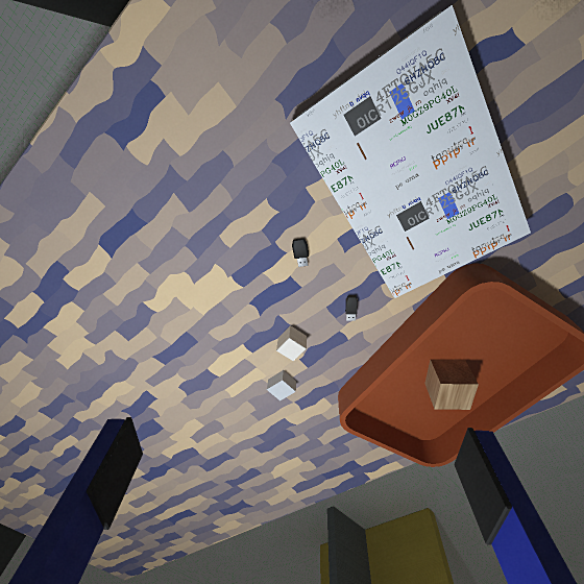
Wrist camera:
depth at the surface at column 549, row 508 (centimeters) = 171.4
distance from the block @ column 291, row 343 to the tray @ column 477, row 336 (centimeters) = 25.0
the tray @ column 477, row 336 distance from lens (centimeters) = 47.2
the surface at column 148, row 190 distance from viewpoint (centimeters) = 39.6
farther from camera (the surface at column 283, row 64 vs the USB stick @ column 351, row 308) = USB stick @ column 351, row 308
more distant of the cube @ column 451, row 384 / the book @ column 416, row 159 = cube
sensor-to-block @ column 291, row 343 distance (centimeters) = 46.2
